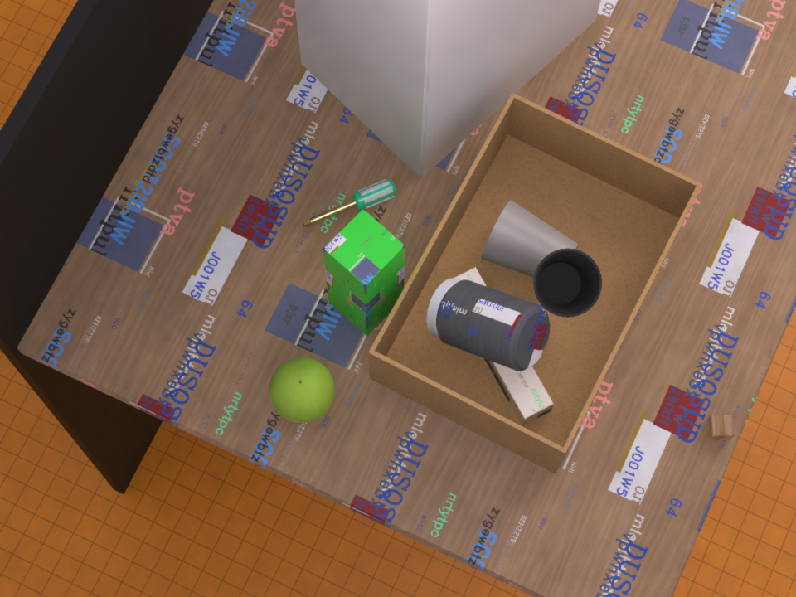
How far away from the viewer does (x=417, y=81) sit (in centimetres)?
192.0

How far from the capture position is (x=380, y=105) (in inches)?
82.40

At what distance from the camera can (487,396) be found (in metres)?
2.09

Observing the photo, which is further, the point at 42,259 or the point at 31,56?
the point at 31,56

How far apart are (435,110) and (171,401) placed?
1.603 feet

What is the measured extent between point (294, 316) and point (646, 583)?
21.50 inches

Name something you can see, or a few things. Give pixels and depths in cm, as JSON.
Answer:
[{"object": "jar", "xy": [488, 323], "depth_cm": 197.0}]

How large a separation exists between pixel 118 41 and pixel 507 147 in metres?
0.53

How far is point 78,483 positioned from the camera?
9.847 feet

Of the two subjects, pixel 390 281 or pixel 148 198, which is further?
pixel 148 198

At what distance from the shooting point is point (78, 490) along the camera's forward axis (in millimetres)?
2998

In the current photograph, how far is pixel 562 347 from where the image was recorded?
211.1cm

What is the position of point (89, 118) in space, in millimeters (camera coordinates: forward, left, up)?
(1998, 368, 215)

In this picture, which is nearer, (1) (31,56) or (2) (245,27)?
(2) (245,27)

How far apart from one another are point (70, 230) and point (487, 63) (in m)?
0.56

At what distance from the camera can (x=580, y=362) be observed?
2.10 m

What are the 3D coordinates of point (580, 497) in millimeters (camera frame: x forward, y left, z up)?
(2057, -223, -243)

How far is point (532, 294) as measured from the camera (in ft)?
6.99
